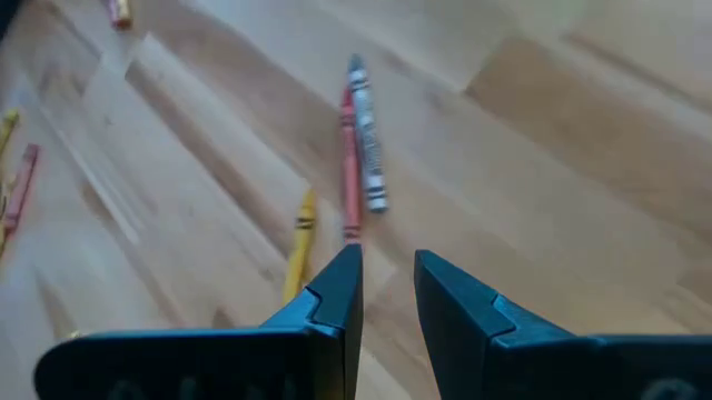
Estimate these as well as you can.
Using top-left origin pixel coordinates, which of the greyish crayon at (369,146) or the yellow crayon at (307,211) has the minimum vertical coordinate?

the greyish crayon

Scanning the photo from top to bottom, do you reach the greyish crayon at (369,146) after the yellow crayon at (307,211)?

no

